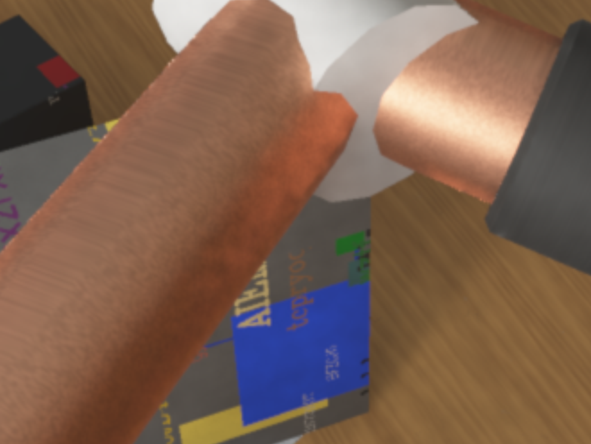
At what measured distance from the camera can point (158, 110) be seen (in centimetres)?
41.1

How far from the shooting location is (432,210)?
0.85 meters

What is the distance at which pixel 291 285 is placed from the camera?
0.67 m

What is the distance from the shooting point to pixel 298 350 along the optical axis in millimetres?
702

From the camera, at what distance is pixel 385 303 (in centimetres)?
80.9
